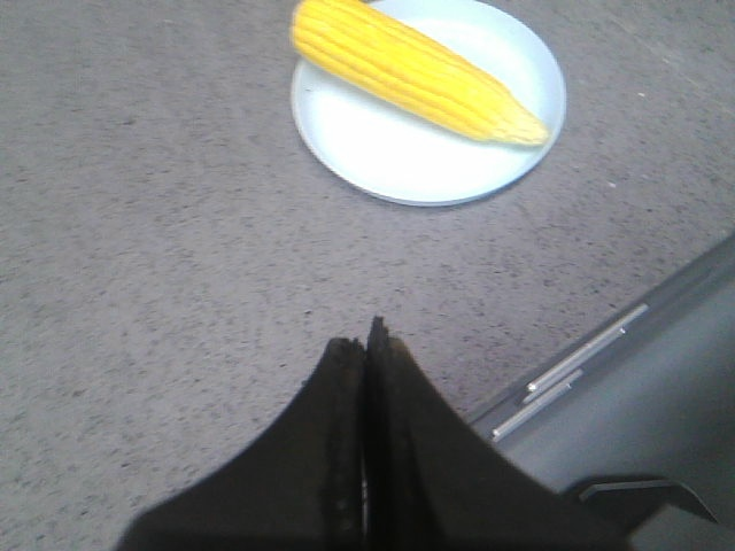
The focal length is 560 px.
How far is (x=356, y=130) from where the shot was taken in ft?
1.28

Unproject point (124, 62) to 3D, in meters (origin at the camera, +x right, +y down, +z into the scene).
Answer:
(-0.187, -0.144, 0.436)

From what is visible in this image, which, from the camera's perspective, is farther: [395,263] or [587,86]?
[587,86]

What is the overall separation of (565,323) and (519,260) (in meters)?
0.05

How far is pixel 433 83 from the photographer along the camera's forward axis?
1.159 ft

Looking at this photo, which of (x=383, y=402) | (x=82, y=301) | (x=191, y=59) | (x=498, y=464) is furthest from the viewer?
(x=191, y=59)

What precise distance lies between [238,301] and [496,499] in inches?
11.42

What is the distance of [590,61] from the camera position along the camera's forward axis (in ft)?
1.36

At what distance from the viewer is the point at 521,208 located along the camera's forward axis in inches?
14.15

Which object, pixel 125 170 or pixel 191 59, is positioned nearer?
pixel 125 170

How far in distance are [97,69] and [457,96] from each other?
27.9cm

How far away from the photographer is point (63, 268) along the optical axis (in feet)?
1.16

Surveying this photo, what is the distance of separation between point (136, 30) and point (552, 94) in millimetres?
325

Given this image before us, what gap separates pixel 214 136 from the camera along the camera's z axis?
399 mm

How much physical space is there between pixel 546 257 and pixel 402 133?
127 mm

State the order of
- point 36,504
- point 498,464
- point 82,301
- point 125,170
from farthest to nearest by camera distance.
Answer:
point 125,170 → point 82,301 → point 36,504 → point 498,464

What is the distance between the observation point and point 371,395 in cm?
10.7

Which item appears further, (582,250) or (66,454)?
(582,250)

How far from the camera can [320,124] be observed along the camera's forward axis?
0.39m

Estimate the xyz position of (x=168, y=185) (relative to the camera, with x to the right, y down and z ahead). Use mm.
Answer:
(-135, -44, 381)

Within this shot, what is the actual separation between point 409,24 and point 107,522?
0.38 meters

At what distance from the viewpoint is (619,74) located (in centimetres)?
40.8

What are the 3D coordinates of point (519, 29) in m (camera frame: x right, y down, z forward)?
(0.109, -0.159, 0.408)
